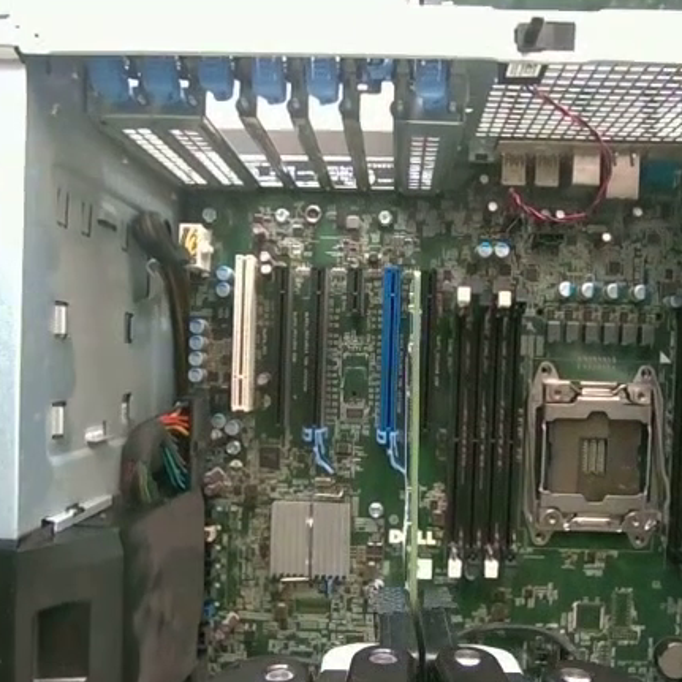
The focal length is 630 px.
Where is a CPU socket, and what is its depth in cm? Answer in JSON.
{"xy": [591, 428], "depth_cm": 34.7}
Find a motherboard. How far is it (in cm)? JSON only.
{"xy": [481, 407], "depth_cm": 34.9}
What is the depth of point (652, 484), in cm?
34.7
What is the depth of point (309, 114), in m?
0.246
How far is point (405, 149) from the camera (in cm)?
27.5
